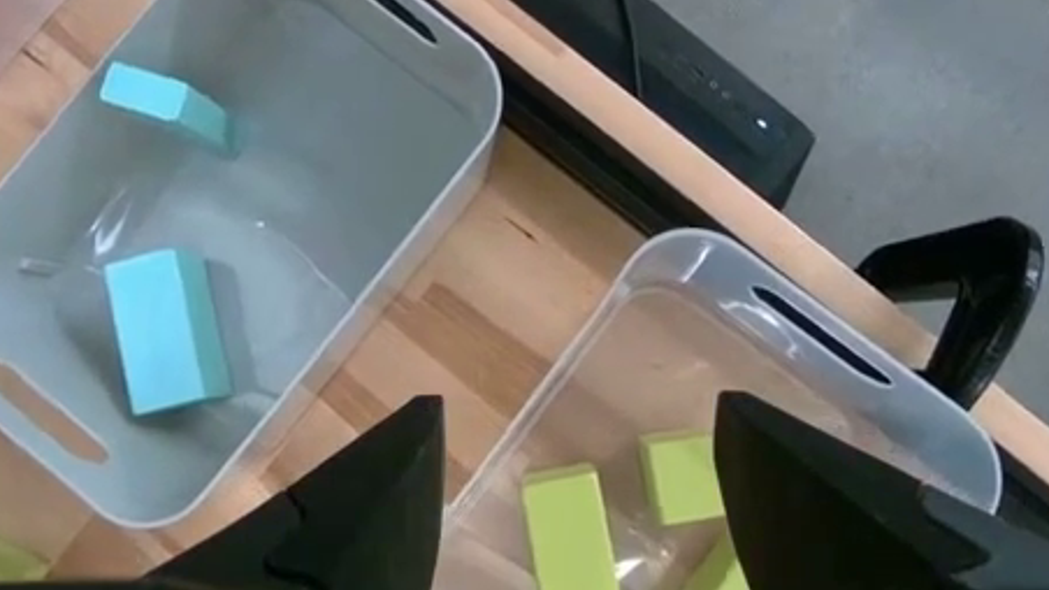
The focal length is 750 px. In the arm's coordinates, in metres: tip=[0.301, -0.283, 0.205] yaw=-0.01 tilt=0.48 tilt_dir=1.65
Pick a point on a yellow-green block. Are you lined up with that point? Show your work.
Yellow-green block: at (574, 560)
Going straight down, the gripper lands at: (566, 397)
Error right in the picture ≈ 0.003 m
Error up in the picture ≈ -0.061 m
Picture right, in the arm's axes = (cos(yaw), sin(yaw)) = (cos(-0.01), sin(-0.01)) = (1.000, -0.010)
Picture up, in the arm's axes = (-sin(yaw), cos(yaw)) = (0.010, 1.000)
Move = error right × picture right + error up × picture up = 0.003 × (1.000, -0.010) + (-0.061) × (0.010, 1.000) = (0.002, -0.061) m
Target = tip + move = (0.301, -0.283) + (0.002, -0.061) = (0.303, -0.344) m
Length of the move = √(0.002² + (-0.061)²) = 0.061 m
Lined up (within 0.02 m)? 0.061 ≥ 0.02, so no
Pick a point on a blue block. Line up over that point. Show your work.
Blue block: at (170, 349)
Going straight down, the gripper lands at: (566, 397)
Error right in the picture ≈ -0.153 m
Error up in the picture ≈ 0.017 m
Picture right, in the arm's axes = (cos(yaw), sin(yaw)) = (cos(-0.01), sin(-0.01)) = (1.000, -0.010)
Picture up, in the arm's axes = (-sin(yaw), cos(yaw)) = (0.010, 1.000)
Move = error right × picture right + error up × picture up = -0.153 × (1.000, -0.010) + 0.017 × (0.010, 1.000) = (-0.153, 0.019) m
Target = tip + move = (0.301, -0.283) + (-0.153, 0.019) = (0.148, -0.264) m
Length of the move = √((-0.153)² + 0.019²) = 0.154 m
Lined up to begin with (within 0.02 m)? 0.154 ≥ 0.02, so no
